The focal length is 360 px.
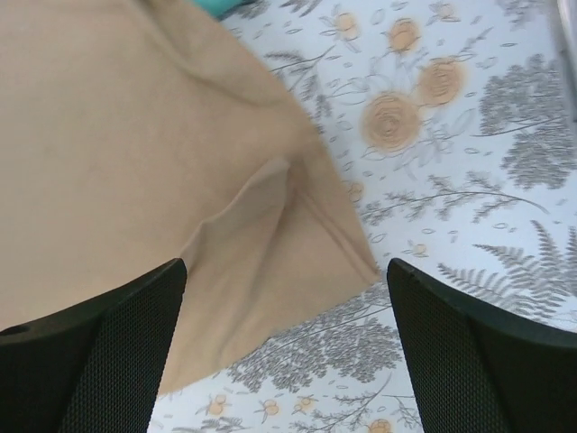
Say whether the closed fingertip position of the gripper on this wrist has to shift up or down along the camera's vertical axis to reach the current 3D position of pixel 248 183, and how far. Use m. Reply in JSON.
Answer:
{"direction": "up", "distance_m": 0.045}

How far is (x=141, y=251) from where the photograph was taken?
26.8 cm

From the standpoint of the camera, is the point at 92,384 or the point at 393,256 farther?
the point at 393,256

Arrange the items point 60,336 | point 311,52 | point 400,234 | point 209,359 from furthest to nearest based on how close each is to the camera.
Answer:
1. point 209,359
2. point 400,234
3. point 311,52
4. point 60,336

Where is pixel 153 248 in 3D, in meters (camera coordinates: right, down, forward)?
(-0.102, 0.021, 0.267)

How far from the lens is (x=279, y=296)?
27.2cm

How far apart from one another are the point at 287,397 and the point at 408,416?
0.10m

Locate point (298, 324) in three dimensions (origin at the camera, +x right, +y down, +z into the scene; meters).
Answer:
(0.008, 0.081, 0.277)

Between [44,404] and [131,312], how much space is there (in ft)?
0.11

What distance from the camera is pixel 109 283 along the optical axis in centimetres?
27.5

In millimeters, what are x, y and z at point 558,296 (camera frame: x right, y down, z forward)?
(203, 57, 263)

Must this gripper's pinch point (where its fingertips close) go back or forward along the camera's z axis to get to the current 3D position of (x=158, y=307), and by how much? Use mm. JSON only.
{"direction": "back", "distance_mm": 32}

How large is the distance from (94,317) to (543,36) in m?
0.29

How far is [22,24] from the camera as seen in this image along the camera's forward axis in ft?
0.77

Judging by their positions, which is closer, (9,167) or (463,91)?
(463,91)

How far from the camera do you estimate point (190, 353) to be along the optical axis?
28.6 centimetres

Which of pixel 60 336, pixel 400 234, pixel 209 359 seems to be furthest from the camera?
pixel 209 359

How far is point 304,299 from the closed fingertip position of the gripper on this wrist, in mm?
130

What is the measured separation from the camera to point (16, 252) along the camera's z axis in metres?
0.27

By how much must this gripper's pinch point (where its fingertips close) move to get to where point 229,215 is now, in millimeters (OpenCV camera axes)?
(-42, -23, 109)

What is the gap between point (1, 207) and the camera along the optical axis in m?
0.26

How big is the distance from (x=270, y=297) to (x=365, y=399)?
119 millimetres

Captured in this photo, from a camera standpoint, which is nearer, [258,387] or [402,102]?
[402,102]

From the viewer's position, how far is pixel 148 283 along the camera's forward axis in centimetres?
11.1

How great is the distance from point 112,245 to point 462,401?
25.5 cm

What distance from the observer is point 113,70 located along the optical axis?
9.39 inches

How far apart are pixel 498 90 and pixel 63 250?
0.33 meters
